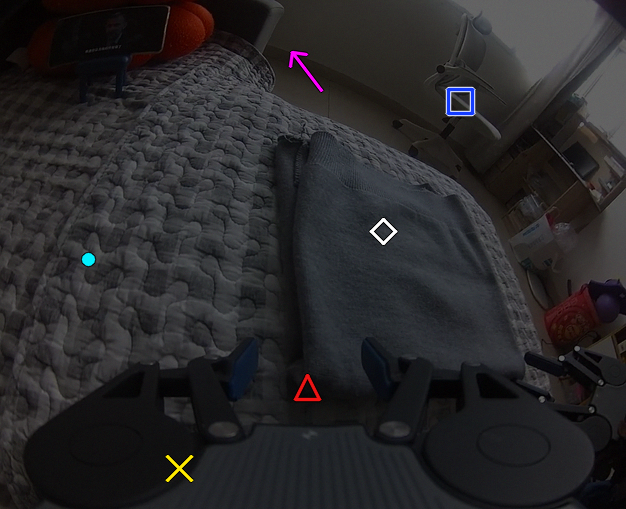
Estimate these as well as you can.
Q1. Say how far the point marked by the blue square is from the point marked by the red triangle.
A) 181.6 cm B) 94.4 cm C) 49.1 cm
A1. A

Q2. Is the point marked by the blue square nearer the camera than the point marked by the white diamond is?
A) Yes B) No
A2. B

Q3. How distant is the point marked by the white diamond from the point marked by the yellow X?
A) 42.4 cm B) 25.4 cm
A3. B

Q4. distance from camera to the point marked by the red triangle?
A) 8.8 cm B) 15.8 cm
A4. B

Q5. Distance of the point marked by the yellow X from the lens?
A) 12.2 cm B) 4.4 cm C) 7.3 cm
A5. B

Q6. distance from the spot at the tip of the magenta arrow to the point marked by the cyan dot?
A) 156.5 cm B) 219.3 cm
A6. B

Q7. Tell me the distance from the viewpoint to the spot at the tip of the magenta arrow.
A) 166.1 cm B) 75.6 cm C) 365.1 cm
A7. A

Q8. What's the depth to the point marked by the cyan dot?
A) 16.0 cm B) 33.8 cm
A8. A

